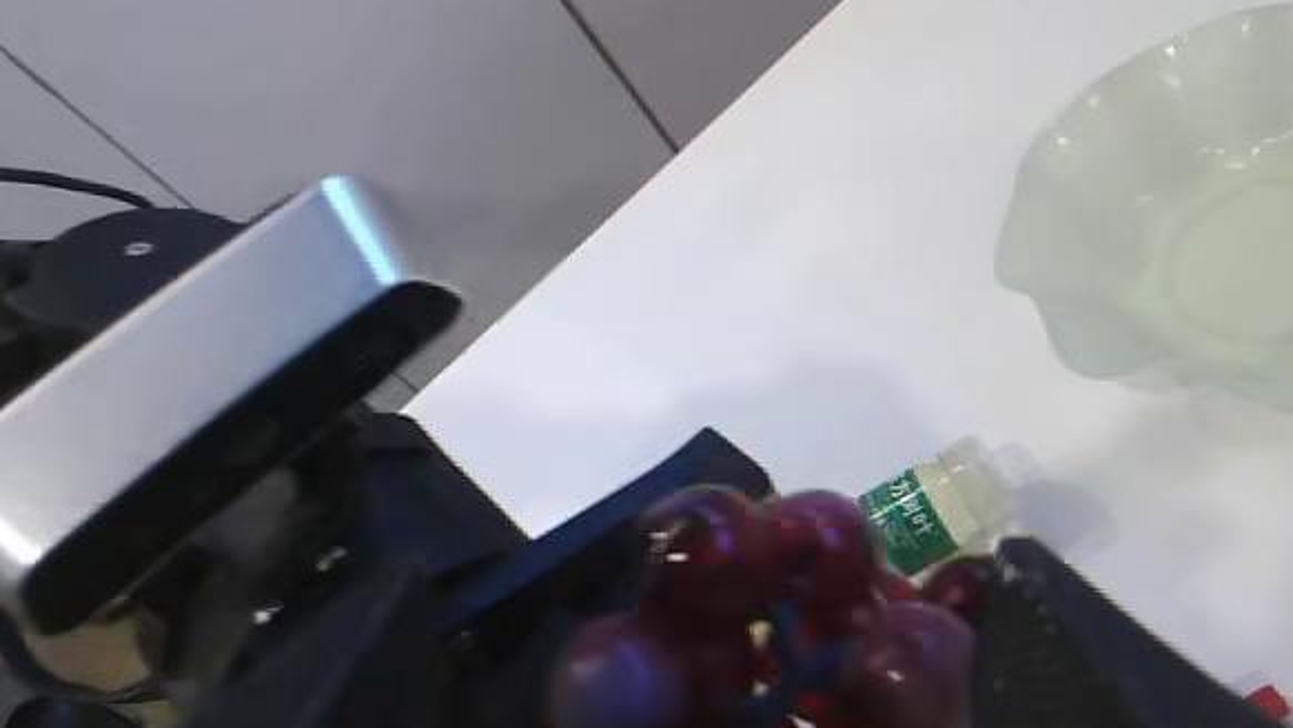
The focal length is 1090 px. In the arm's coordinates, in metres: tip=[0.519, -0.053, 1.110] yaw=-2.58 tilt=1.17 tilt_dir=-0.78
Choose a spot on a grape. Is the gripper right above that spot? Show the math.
Grape: at (755, 673)
Going straight down, the gripper lands at: (811, 669)
Offset right in the picture ≈ -0.007 m
Offset up in the picture ≈ 0.001 m
Picture right, in the arm's axes = (cos(yaw), sin(yaw)) = (cos(-2.58), sin(-2.58)) = (-0.846, -0.533)
Picture up, in the arm's axes = (-sin(yaw), cos(yaw)) = (0.533, -0.846)
Move = offset right × picture right + offset up × picture up = -0.007 × (-0.846, -0.533) + 0.001 × (0.533, -0.846) = (0.006, 0.003) m
New position = tip + move = (0.519, -0.053) + (0.006, 0.003) = (0.525, -0.050) m
Length of the move = √(0.006² + 0.003²) = 0.007 m
Lined up (within 0.02 m)? 0.007 < 0.02, so yes
